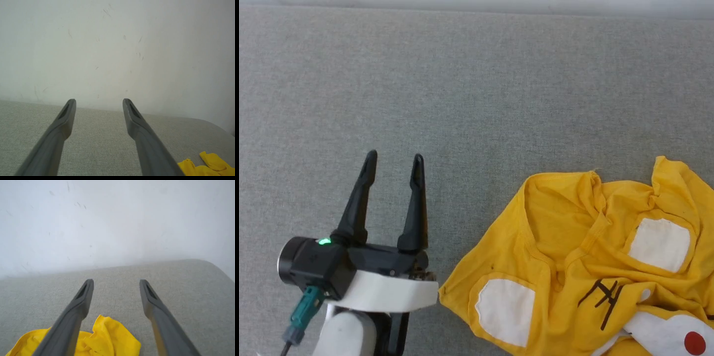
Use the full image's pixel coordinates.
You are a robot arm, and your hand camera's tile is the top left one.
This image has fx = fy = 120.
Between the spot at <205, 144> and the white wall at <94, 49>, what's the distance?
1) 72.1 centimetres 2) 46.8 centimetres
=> 2)
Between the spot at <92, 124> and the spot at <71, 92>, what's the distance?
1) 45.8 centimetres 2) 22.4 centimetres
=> 2)
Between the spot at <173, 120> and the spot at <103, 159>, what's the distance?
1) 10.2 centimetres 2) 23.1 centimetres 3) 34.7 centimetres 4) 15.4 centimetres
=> 3)
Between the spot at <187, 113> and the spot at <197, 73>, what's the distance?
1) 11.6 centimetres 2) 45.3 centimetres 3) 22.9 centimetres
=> 3)
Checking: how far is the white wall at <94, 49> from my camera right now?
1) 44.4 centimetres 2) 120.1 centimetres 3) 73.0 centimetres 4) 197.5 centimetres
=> 1)
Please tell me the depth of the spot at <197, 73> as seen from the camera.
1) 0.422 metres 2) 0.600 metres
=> 2)
